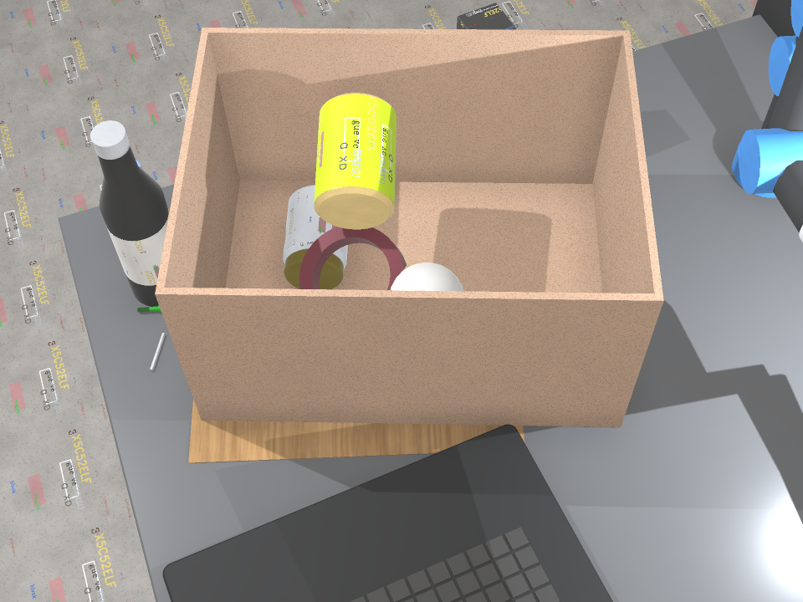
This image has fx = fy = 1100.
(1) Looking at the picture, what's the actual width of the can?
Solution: 72 millimeters
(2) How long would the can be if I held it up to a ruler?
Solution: 126 millimeters
